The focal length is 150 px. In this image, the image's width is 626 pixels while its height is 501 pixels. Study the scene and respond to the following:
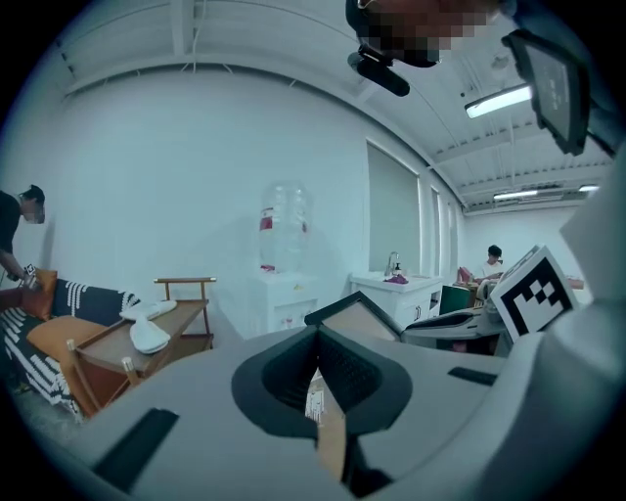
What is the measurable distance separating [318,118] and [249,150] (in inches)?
32.28

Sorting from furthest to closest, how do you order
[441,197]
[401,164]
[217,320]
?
[441,197]
[401,164]
[217,320]

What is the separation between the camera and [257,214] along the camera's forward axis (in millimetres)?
970

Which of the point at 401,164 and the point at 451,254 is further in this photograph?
the point at 451,254

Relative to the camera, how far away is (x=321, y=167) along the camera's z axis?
1.20 meters

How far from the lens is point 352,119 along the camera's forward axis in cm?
141.2

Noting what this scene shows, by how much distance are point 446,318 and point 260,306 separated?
2.139 ft

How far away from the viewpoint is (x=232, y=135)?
2.866 feet

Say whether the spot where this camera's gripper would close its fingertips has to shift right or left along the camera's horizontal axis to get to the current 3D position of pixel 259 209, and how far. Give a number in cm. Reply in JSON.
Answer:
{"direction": "left", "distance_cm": 39.5}

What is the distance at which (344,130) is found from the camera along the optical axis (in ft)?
4.41

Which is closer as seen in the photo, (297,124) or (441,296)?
(297,124)

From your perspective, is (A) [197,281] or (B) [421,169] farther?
(B) [421,169]

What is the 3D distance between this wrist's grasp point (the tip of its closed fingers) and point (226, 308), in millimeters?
1012

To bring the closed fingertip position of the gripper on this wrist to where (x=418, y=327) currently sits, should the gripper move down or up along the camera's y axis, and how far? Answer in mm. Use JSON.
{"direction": "down", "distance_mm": 47}

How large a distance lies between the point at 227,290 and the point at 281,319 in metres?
0.50

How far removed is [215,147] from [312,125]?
2.935ft

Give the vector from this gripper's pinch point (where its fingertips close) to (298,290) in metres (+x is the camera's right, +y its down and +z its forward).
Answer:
(-0.082, 0.124, 0.540)

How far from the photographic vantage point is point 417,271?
2.02 metres

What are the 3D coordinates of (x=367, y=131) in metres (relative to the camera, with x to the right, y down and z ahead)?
(0.660, -1.518, 1.525)

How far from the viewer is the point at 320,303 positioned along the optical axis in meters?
0.75

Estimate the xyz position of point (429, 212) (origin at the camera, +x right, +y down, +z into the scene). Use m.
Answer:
(1.990, -0.661, 2.158)

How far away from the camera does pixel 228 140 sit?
864mm

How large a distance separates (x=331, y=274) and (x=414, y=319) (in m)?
0.79

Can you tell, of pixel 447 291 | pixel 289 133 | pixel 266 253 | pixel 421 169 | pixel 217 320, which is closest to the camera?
pixel 266 253

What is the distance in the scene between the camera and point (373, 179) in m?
1.57

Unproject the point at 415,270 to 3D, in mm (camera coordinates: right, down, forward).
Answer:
(1513, 300, 1988)

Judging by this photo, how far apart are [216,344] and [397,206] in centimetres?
238.0
